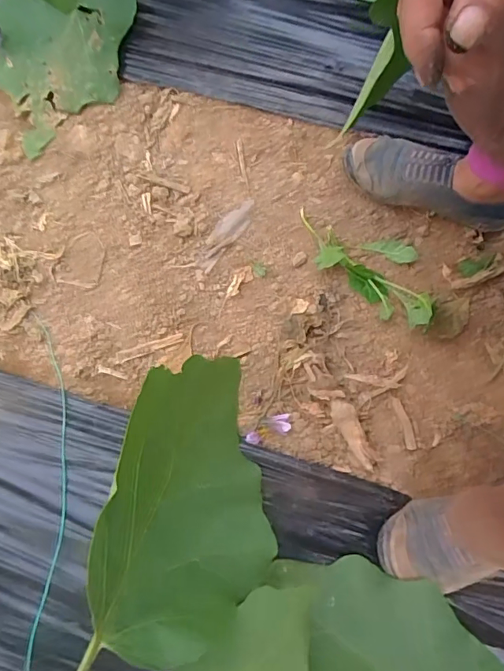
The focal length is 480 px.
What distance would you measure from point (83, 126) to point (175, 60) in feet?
0.533

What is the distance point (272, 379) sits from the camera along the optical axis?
612 millimetres

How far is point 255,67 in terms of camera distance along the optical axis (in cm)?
67.5

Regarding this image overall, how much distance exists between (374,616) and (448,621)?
0.075m

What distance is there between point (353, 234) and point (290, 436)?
290 millimetres

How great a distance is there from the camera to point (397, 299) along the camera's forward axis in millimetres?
642

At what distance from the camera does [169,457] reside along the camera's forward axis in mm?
443

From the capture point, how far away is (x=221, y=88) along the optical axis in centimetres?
68.2

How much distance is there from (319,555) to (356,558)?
0.039 metres

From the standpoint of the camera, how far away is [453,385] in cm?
62.0

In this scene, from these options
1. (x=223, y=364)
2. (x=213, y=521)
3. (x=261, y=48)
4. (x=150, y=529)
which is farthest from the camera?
(x=261, y=48)

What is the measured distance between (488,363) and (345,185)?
0.310 metres

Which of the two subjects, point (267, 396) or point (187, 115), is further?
point (187, 115)

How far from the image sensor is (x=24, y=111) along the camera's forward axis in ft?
2.242

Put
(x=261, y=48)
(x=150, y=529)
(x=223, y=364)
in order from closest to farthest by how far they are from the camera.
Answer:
(x=150, y=529) → (x=223, y=364) → (x=261, y=48)

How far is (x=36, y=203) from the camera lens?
655 mm

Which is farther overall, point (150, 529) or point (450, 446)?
point (450, 446)

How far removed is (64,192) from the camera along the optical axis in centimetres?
66.7

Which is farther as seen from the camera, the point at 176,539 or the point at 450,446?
the point at 450,446

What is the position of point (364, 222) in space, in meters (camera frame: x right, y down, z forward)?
(0.156, -0.158, 0.670)

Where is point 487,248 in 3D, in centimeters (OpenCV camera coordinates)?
(32.3, -12.0, 66.5)

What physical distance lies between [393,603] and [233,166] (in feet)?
1.874

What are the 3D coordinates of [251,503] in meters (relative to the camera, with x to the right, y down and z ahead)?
(0.000, 0.171, 0.487)
